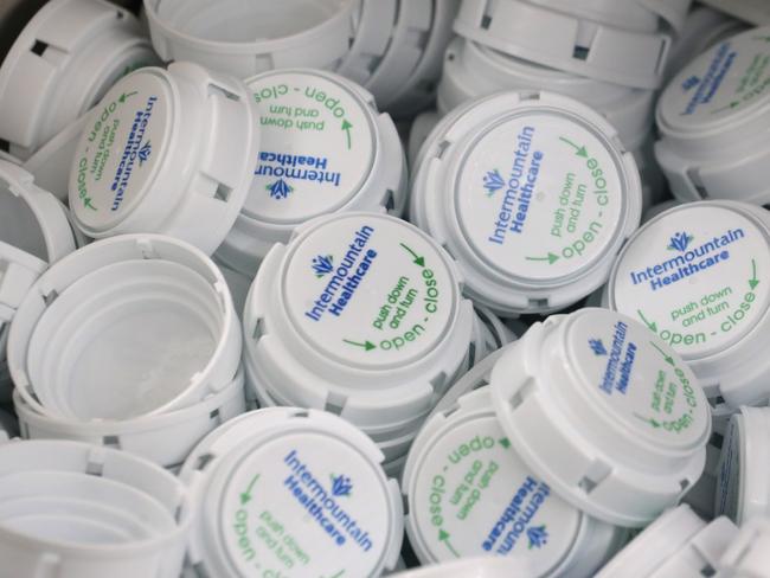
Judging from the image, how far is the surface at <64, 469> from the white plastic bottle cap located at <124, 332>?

approximately 4.6cm

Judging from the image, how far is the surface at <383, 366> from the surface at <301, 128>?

approximately 5.8cm

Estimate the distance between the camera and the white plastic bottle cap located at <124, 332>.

approximately 27.4cm

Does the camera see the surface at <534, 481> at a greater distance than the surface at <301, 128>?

no

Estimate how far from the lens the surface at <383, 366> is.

approximately 25.6cm

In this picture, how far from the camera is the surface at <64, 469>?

approximately 23.4cm

